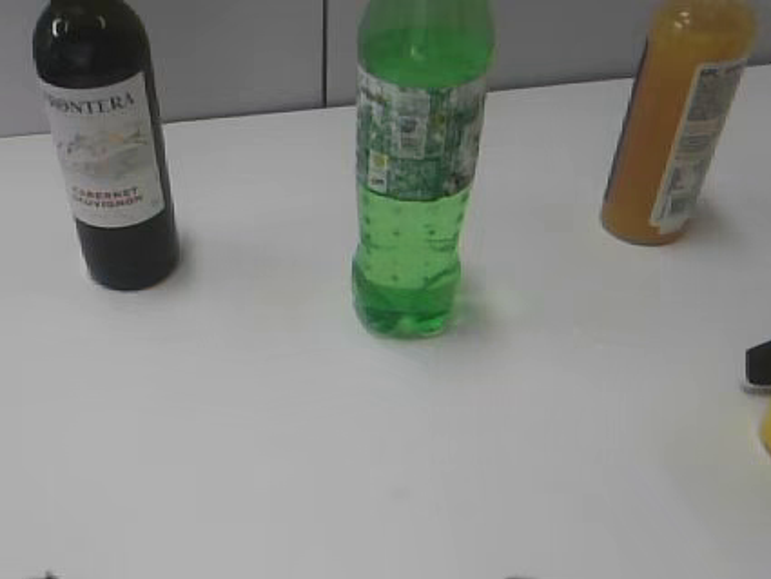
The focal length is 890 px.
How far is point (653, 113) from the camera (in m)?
0.475
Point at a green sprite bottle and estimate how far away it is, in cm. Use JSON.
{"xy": [416, 182], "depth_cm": 40.6}
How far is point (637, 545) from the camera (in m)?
0.389
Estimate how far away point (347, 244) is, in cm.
54.8
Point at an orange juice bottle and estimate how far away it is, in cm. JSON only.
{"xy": [672, 127], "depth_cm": 47.3}
